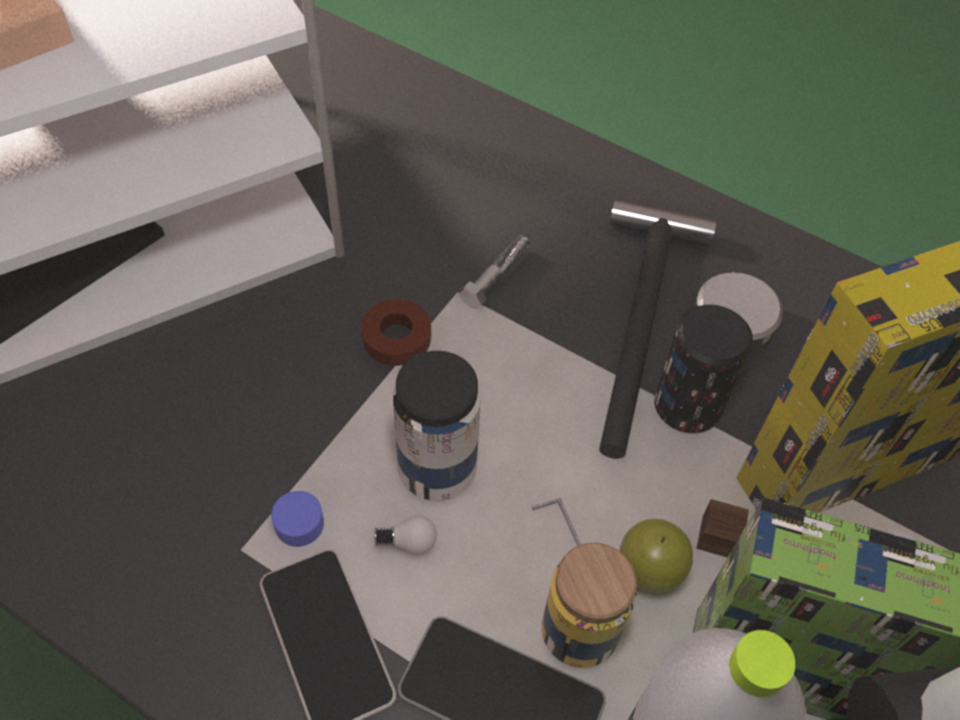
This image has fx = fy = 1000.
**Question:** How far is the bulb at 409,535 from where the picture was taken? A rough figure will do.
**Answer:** 85 cm

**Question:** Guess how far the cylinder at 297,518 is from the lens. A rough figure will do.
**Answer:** 86 cm

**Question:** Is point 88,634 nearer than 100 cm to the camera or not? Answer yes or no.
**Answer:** yes

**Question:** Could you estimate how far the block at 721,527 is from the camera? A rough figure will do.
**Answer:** 86 cm

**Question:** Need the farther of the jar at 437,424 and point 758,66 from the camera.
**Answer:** point 758,66

